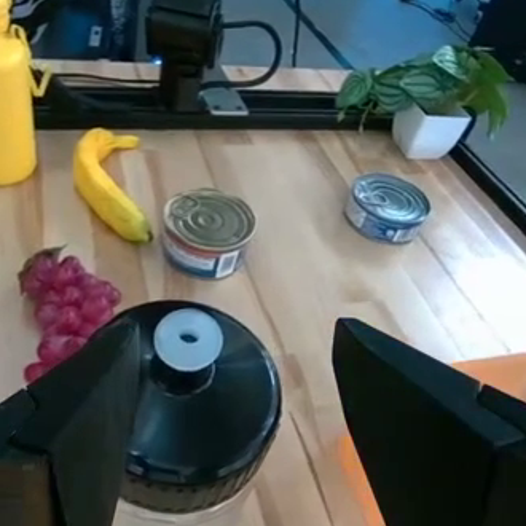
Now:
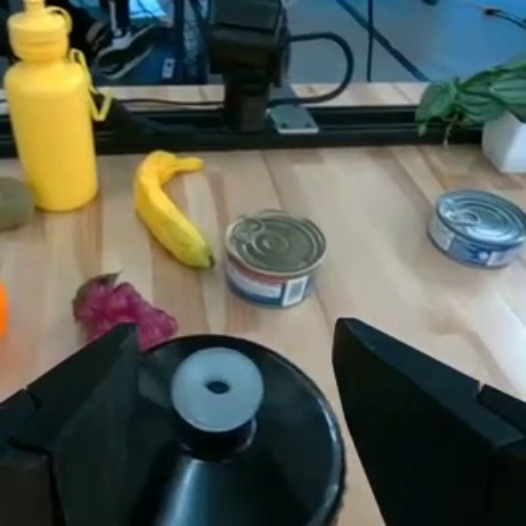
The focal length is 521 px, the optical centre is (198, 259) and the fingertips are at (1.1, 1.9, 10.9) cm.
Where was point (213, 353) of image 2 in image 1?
[185, 313]
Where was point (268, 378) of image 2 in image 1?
[226, 333]
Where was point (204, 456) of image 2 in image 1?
[175, 391]
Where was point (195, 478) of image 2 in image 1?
[163, 408]
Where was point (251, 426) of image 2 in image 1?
[211, 369]
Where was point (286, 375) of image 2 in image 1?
[237, 332]
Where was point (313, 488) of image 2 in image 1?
[254, 420]
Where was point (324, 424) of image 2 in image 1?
[266, 372]
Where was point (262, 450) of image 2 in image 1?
[217, 388]
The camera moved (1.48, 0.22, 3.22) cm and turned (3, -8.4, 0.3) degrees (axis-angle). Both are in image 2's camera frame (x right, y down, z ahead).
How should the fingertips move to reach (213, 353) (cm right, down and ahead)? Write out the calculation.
Same point in image 1: (185, 313)
Lens distortion: small
Corrected for the turn = (185, 313) rotated by (-3, 8.4, -0.3) degrees = (262, 341)
Parallax in x = 262 - 213 = 49 px
Pixels from centre = 262 - 198 = 64 px
Depth = (focal length × move right - pixels from centre × move ahead) / parallax = (521 × 1.48 - 64 × 3.22) / 49 = (771.08 - 206.08) / 49 = 565 / 49 = 11.5 cm
Right of the camera = (x - centre x) × depth / focal length = (213 - 198) × 11.5 / 521 = 0.3 cm
Down from the camera = (y - centre y) × depth / focal length = (353 - 259) × 11.5 / 521 = 2.1 cm
Offset = (right, down, depth) - fingertips = (0.3, 2.1, 11.5) - (1.1, 1.9, 10.9) = (-0.8, 0.2, 0.6) cm
Between the fingers? yes
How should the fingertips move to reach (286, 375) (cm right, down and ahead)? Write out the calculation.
Same point in image 1: (237, 332)
Lens distortion: small
Corrected for the turn = (237, 332) rotated by (-3, 8.4, -0.3) degrees = (316, 362)
Parallax in x = 316 - 286 = 30 px
Pixels from centre = 316 - 198 = 118 px
Depth = (focal length × move right - pixels from centre × move ahead) / parallax = (521 × 1.48 - 118 × 3.22) / 30 = (771.08 - 379.96) / 30 = 391.12 / 30 = 13.0 cm
Right of the camera = (x - centre x) × depth / focal length = (286 - 198) × 13.0 / 521 = 2.2 cm
Down from the camera = (y - centre y) × depth / focal length = (375 - 259) × 13.0 / 521 = 2.9 cm
Offset = (right, down, depth) - fingertips = (2.2, 2.9, 13.0) - (1.1, 1.9, 10.9) = (1.1, 1.0, 2.1) cm
Between the fingers? no
